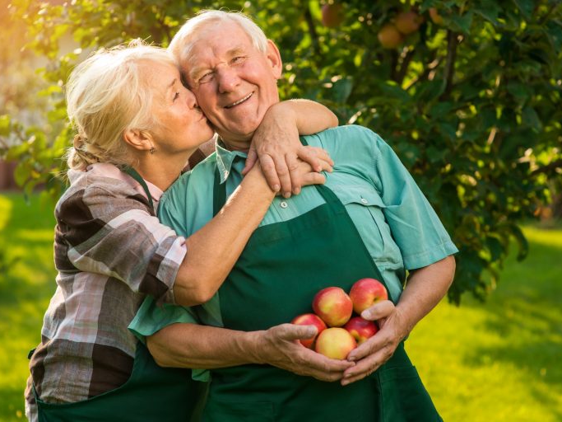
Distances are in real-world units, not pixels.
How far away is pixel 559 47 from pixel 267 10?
5.54ft

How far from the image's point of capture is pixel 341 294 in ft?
6.84

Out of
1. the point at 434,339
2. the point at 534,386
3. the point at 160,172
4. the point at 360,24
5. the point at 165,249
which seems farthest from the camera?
the point at 434,339

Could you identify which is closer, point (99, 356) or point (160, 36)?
point (99, 356)

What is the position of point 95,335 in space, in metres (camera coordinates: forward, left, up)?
(2.25, 0.51, -0.34)

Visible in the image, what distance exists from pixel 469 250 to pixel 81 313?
1.83 metres

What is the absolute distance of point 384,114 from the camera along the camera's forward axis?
3361 millimetres

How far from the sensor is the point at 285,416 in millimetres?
2178

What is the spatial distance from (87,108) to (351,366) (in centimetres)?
101

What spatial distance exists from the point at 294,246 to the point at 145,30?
1.63 metres

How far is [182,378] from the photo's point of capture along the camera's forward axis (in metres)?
2.36

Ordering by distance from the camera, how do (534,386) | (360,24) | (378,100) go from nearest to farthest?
(378,100), (360,24), (534,386)

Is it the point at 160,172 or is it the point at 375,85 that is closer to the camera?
the point at 160,172

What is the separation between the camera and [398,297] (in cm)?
229

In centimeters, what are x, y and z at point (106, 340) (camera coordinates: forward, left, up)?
(226, 48, -36)

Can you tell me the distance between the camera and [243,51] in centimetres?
234

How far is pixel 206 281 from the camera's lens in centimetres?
203

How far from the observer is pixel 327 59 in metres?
3.96

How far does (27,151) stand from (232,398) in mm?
2219

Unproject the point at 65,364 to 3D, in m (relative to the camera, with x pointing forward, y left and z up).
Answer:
(2.29, 0.60, -0.43)

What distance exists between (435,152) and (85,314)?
61.5 inches

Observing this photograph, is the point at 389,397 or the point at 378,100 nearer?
the point at 389,397

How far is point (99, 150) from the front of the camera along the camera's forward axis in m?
2.34
